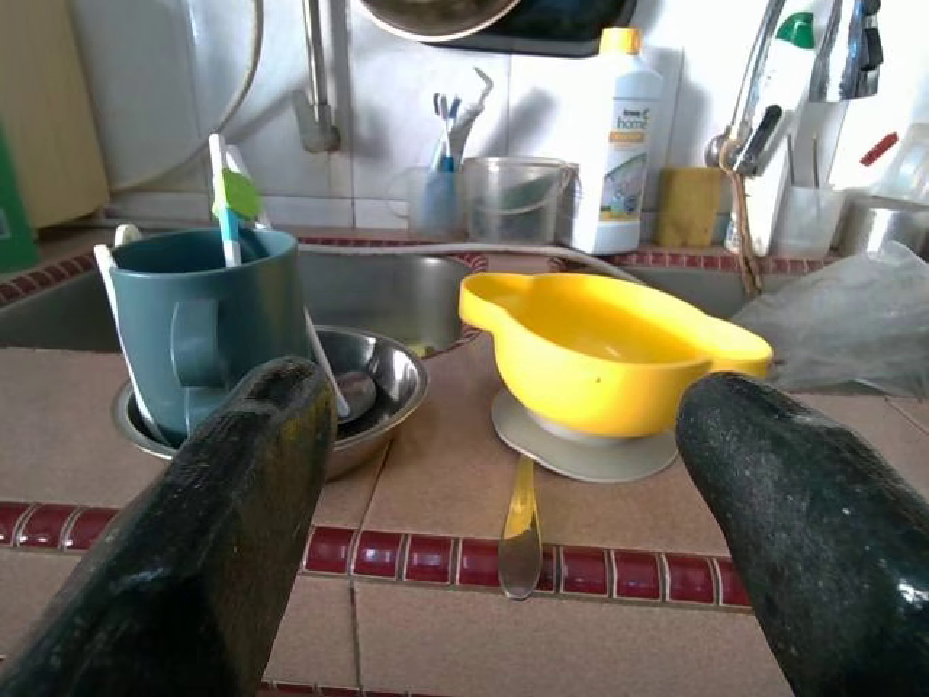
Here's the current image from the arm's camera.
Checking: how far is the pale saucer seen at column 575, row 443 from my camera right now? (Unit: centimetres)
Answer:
Approximately 27.3 cm.
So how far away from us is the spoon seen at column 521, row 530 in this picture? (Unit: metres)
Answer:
Maybe 0.230 m.
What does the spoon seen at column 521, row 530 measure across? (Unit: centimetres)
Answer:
Somewhere near 1.4 cm.
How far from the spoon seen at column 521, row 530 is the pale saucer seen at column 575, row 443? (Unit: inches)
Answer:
My estimate is 2.3 in.
